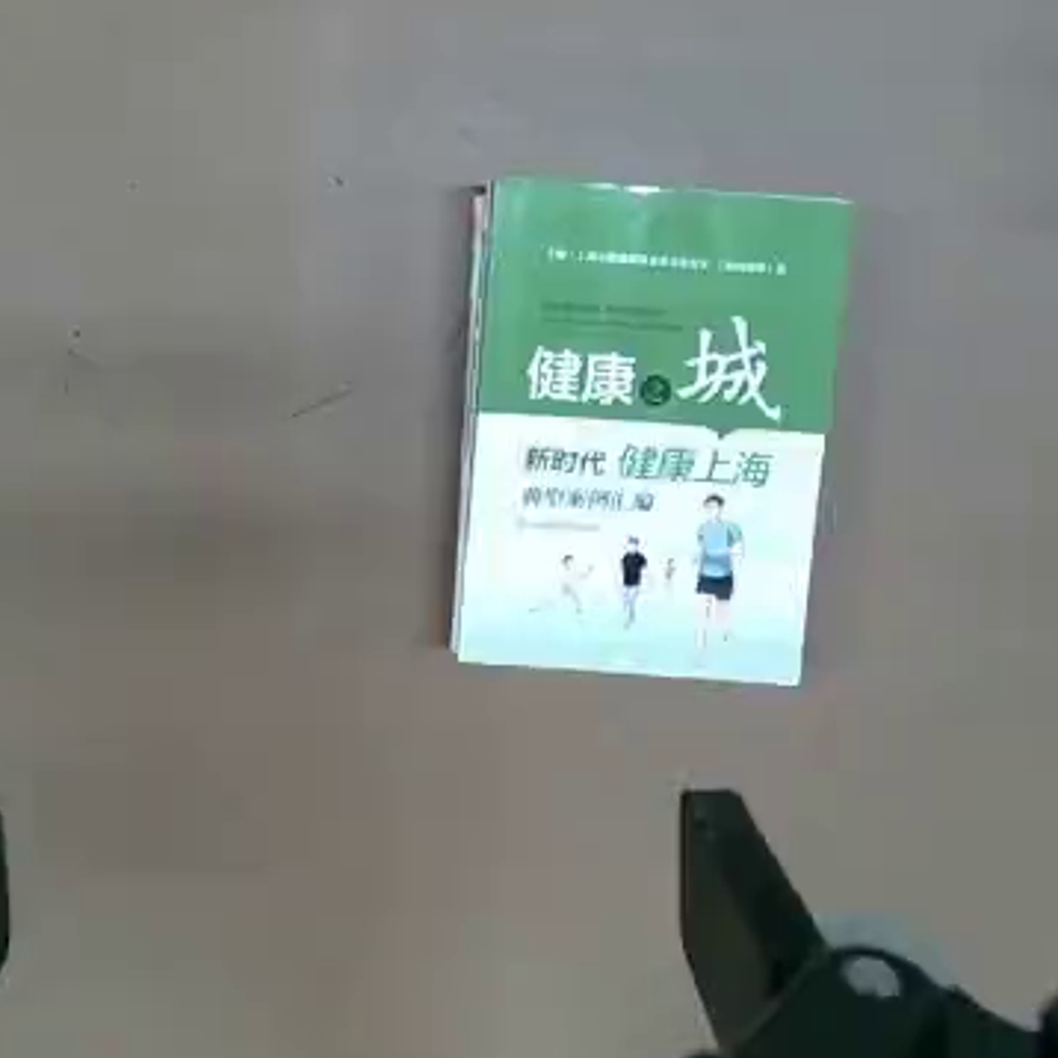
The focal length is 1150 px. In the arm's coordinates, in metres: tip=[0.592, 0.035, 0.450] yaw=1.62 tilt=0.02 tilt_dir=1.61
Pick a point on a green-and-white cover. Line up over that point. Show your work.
Green-and-white cover: pixel (657, 326)
Going straight down, the gripper lands at: (386, 405)
Offset right in the picture ≈ 0.131 m
Offset up in the picture ≈ 0.041 m
Picture right, in the arm's axes = (cos(yaw), sin(yaw)) = (cos(1.62), sin(1.62)) = (-0.049, 0.999)
Picture up, in the arm's axes = (-sin(yaw), cos(yaw)) = (-0.999, -0.049)
Move = offset right × picture right + offset up × picture up = 0.131 × (-0.049, 0.999) + 0.041 × (-0.999, -0.049) = (-0.047, 0.129) m
New position = tip + move = (0.592, 0.035) + (-0.047, 0.129) = (0.545, 0.164) m
Length of the move = √((-0.047)² + 0.129²) = 0.137 m
Already lined up (within 0.02 m)? 0.137 ≥ 0.02, so no
